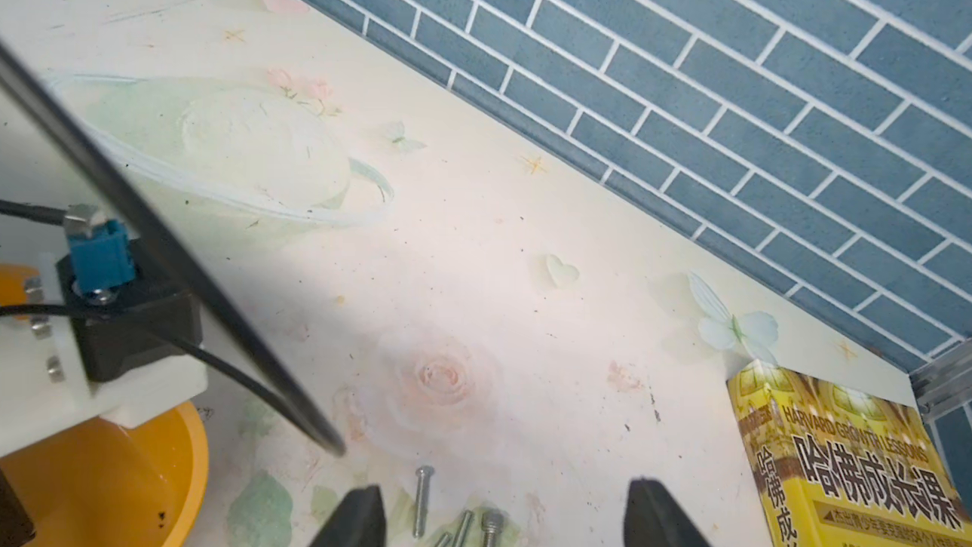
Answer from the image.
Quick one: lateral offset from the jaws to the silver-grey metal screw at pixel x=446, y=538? 2.7 centimetres left.
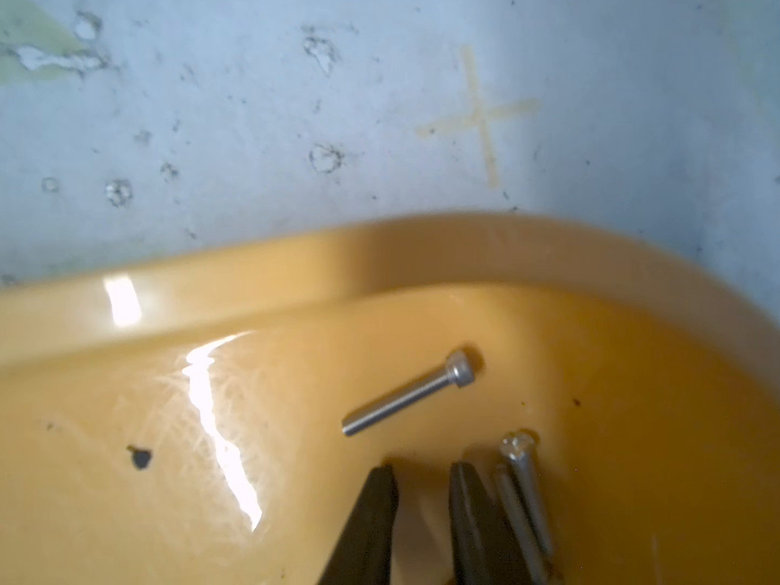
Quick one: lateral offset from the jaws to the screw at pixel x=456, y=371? 1.1 centimetres right.
